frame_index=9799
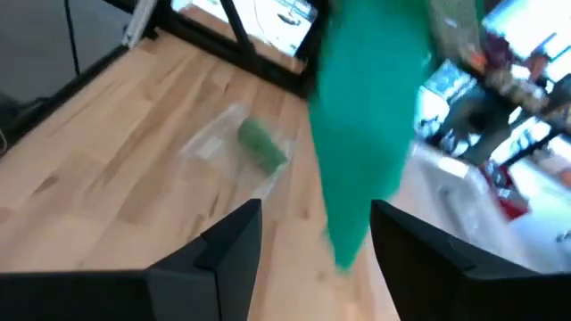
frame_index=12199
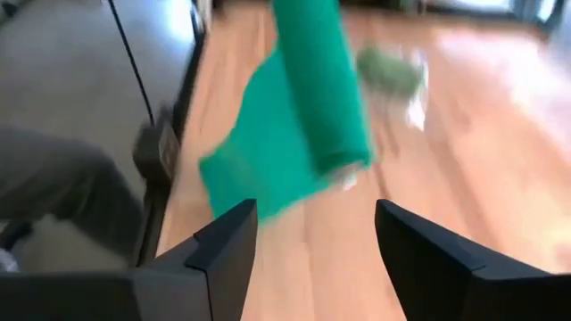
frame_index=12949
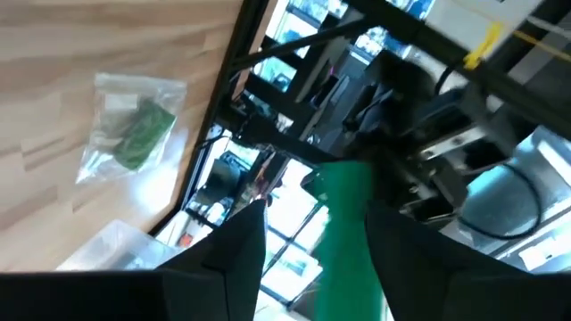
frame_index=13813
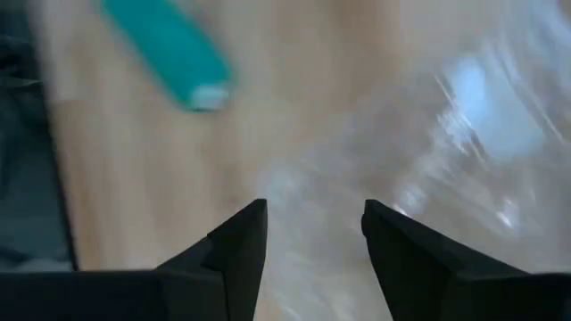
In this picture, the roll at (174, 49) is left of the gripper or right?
To grasp the roll at (174, 49), the jaws have to slide left.

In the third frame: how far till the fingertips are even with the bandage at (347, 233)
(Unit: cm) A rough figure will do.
Along where the gripper points, the separation between its tips and the bandage at (347, 233) is 6 centimeters.

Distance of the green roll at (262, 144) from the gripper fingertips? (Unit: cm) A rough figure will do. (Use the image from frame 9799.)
The gap from the gripper tips to the green roll at (262, 144) is around 40 centimeters.

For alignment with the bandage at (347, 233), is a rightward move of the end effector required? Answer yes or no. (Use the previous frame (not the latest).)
Yes.

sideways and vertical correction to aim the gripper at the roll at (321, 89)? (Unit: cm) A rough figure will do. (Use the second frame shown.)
The in-plane displacement between the gripper axis and the roll at (321, 89) amounts to 0 centimeters to the right and 4 centimeters up.

